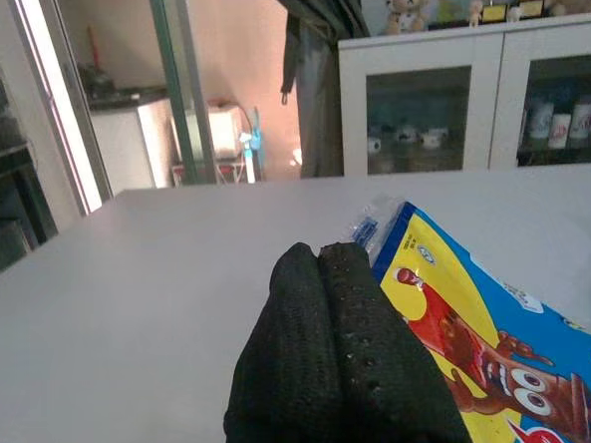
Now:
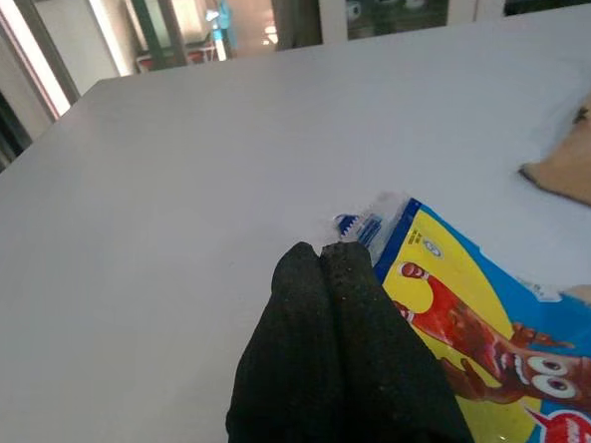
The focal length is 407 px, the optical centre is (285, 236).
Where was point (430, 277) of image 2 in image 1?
moved
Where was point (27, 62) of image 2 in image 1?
[72, 163]
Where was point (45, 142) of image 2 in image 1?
[67, 243]
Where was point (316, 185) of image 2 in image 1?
hidden
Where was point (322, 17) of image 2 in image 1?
[345, 149]
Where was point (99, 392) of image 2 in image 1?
out of view
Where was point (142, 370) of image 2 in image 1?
out of view
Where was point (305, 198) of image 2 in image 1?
hidden
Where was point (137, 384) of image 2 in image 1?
out of view
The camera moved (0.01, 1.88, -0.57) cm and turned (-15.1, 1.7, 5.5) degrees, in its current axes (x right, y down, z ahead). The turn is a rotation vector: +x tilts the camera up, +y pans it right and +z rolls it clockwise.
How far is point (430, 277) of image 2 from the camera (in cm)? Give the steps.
In image 1: it moved, so can't triangulate
Depth: about 12.6 cm
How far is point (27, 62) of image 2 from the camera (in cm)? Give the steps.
In image 1: (72, 163)
Lens distortion: small
With the camera's turn undone = (72, 163) rotated by (15.1, -1.7, -5.5) degrees = (26, 66)
Parallax in y = 66 - 62 = 4 px, too small to triangulate
Depth: about 121.2 cm
